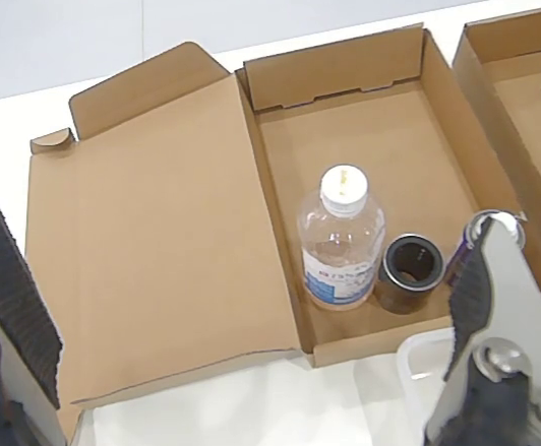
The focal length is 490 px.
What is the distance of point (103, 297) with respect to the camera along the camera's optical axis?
470 millimetres

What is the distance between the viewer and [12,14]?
1966mm

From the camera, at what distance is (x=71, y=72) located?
1773mm

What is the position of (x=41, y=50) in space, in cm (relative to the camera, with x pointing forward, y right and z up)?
(184.4, -90.0, 67.8)

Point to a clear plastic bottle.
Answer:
(339, 241)

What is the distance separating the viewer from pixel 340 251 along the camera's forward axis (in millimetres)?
360

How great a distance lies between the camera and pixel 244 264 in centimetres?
43.1

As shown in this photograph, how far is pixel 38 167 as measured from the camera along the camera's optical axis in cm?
56.4

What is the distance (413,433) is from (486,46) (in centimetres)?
42.6

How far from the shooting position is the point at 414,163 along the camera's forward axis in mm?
528

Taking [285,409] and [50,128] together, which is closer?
[285,409]

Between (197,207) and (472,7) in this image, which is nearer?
(197,207)

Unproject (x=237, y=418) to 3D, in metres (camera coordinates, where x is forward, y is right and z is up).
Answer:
(0.434, -0.029, -0.173)

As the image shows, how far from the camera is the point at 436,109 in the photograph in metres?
0.545

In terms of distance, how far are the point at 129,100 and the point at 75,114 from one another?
0.064 meters

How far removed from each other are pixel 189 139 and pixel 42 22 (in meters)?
1.809

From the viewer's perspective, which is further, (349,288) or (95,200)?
(95,200)

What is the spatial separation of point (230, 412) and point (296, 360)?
0.075m

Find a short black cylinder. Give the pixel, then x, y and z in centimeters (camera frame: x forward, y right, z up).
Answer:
(402,270), at (42.7, 11.4, -4.1)
